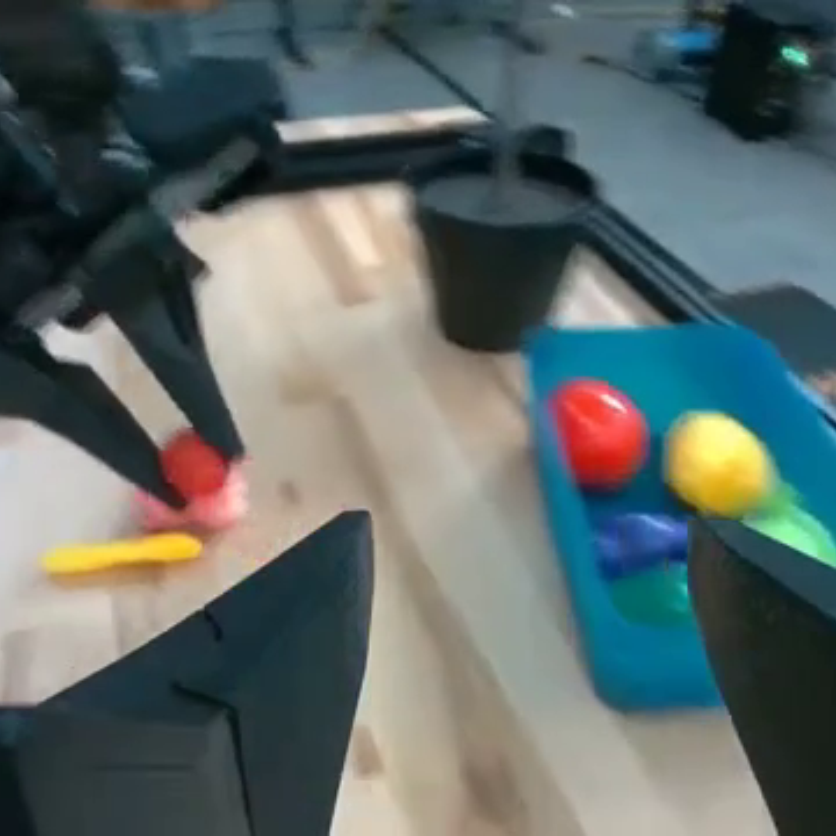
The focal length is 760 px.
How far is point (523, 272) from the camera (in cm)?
43.3
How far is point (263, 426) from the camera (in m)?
0.42
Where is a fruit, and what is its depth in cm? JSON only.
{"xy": [600, 419], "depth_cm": 36.6}
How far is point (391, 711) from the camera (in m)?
0.29
